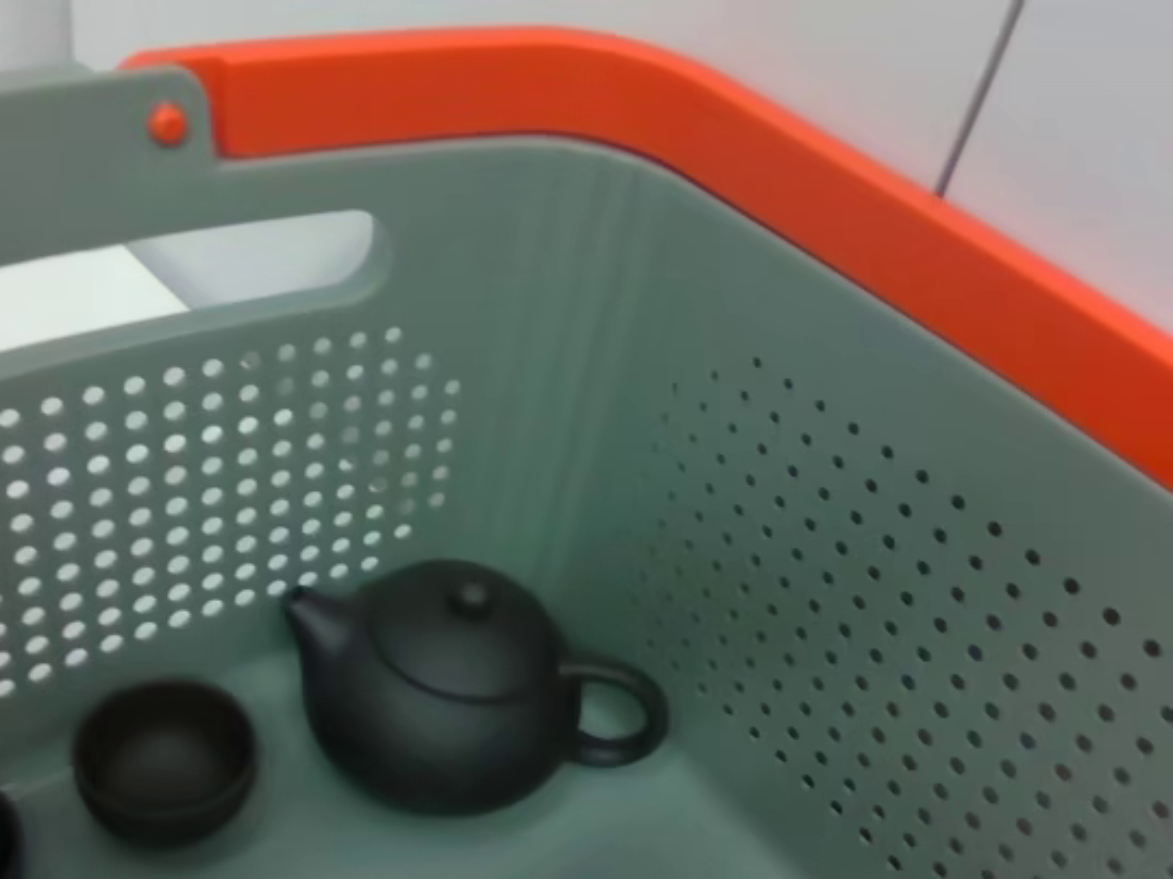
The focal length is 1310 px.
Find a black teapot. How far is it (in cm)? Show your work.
Location: (445, 679)
Edges: (310, 715), (598, 658)
Apparent size = √((598 - 310)² + (715 - 658)²) = 294 px
True size ≈ 8.7 cm
Depth = focal length × true size / apparent size = 1310 × 8.7 / 294 = 38.8 cm
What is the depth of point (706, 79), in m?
0.32
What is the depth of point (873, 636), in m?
0.33
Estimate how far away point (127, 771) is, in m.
0.36
